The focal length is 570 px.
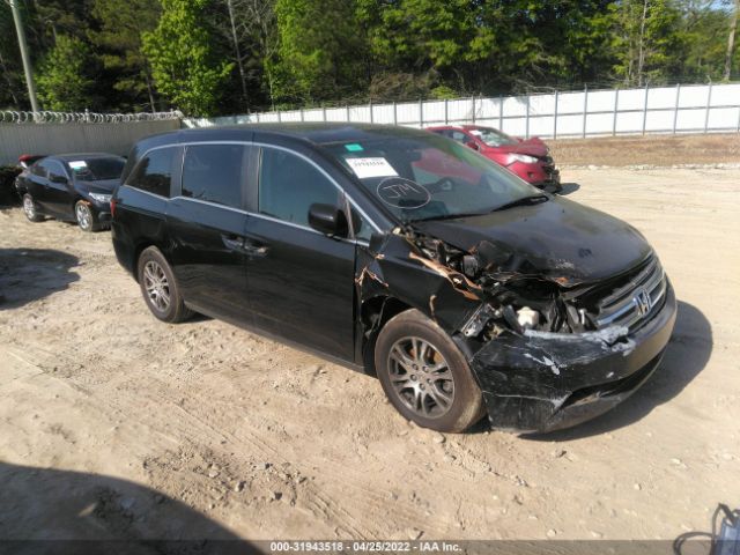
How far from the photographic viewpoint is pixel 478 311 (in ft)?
10.3

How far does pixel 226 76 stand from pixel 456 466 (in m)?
42.5

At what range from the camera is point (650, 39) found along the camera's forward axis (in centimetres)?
3747

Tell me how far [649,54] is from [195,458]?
4248 cm

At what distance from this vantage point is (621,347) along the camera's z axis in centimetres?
314

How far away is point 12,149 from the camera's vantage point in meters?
18.3

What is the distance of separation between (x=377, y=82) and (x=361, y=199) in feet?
125

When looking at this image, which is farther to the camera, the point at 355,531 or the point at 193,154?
the point at 193,154

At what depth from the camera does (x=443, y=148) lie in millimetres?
4668

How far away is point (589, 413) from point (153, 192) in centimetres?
428

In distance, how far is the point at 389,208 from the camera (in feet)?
12.1

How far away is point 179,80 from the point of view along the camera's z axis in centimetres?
4078

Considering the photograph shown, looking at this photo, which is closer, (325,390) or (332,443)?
(332,443)

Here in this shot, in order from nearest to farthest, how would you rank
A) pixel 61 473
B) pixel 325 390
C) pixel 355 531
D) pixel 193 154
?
pixel 355 531 < pixel 61 473 < pixel 325 390 < pixel 193 154

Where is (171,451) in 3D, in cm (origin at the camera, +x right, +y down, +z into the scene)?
(-126, 110, 359)

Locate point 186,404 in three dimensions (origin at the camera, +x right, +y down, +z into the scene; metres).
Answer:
(-1.36, 0.94, 4.18)

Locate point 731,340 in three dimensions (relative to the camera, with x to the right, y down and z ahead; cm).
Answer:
(296, 52, 464)

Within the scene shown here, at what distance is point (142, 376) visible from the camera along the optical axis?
466cm

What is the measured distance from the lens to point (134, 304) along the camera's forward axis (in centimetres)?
647

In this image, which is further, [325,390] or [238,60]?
[238,60]

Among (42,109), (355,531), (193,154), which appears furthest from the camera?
(42,109)

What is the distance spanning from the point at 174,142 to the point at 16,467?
3.06 metres

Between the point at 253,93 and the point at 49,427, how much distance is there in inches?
1763
